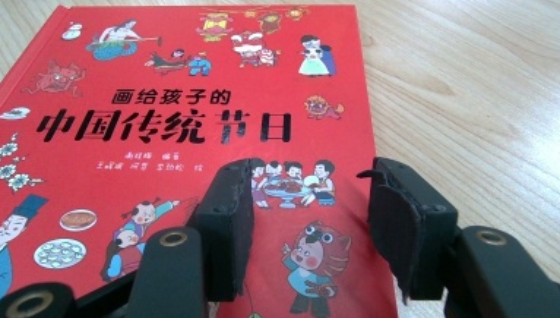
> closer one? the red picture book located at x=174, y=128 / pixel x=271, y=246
Pixel x=271, y=246 is closer to the camera.
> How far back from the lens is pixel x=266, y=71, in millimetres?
152 mm from the camera.
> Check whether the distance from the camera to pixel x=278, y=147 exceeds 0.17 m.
no
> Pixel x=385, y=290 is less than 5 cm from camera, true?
no
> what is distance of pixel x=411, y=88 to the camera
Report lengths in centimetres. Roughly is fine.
Maybe 16 cm.
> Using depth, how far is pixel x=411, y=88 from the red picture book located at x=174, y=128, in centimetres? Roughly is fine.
Roughly 11 cm.
